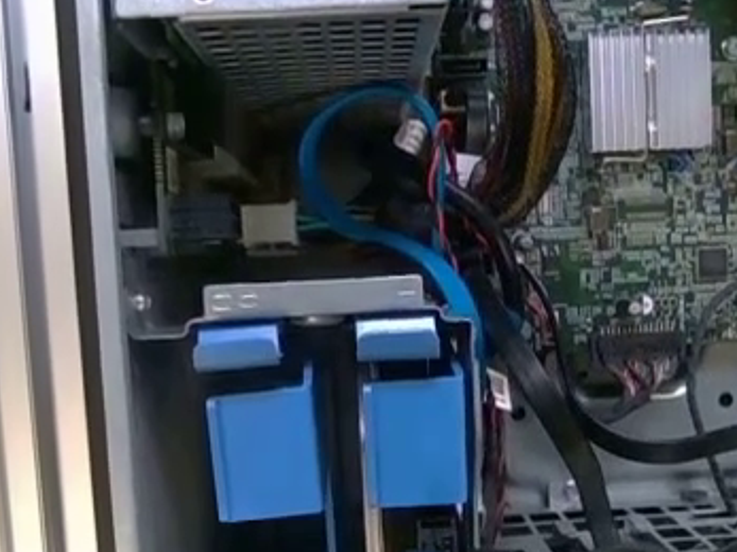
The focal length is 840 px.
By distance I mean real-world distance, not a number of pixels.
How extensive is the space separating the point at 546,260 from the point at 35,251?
19.2cm

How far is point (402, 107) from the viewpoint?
233 mm

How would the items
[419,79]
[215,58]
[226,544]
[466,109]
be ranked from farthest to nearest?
[466,109]
[226,544]
[419,79]
[215,58]

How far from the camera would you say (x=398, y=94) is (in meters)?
0.219

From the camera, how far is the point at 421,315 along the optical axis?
171 mm

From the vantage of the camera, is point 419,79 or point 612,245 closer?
point 419,79

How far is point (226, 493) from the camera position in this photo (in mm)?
168

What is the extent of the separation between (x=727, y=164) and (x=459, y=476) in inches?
7.58

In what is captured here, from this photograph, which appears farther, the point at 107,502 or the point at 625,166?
the point at 625,166

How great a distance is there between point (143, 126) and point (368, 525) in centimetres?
9.8

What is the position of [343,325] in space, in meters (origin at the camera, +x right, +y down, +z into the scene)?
(-0.005, 0.011, 0.178)

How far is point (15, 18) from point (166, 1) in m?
0.195

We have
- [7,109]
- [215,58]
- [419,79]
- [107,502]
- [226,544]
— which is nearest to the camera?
[107,502]

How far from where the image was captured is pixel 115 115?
0.171m

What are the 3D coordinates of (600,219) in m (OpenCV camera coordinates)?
(0.083, -0.020, 0.301)

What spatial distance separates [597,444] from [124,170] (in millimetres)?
203

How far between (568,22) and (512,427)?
14.9cm

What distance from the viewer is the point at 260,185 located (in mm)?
239

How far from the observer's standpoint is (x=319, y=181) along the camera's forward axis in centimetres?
23.4

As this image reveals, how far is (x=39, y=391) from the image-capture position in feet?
1.059

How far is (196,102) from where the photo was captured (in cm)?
19.5

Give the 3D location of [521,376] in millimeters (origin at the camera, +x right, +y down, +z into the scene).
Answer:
(38, 25, 207)

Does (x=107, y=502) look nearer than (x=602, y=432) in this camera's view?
Yes
